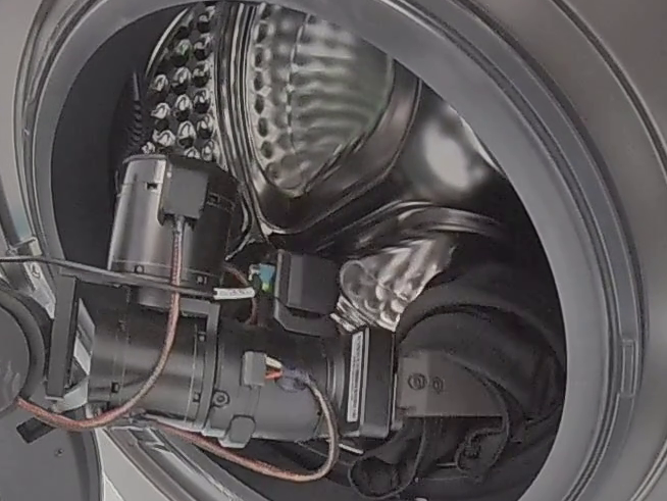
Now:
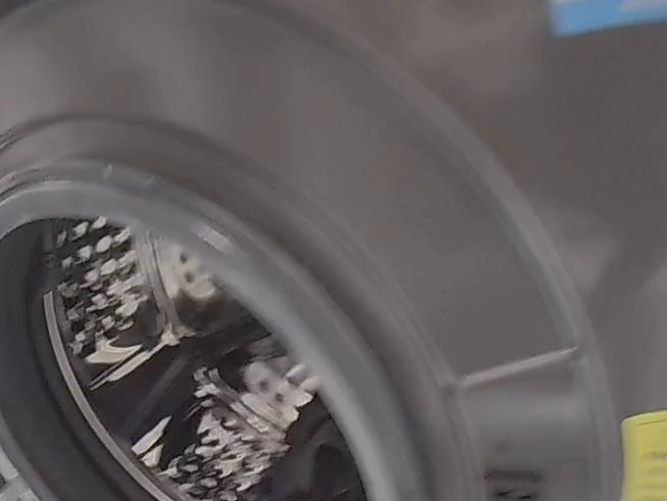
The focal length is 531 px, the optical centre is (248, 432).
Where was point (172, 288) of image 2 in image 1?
[259, 183]
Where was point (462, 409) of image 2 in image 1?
out of view
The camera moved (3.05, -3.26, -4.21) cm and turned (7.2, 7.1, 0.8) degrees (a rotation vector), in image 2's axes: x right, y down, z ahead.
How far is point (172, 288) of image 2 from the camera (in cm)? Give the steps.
Same point in image 1: (259, 183)
Lens distortion: too large to triangulate
Depth by eye ≈ 62.0 cm
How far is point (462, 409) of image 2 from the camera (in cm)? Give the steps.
Same point in image 1: out of view, so can't triangulate
Depth by eye ≈ 16.4 cm
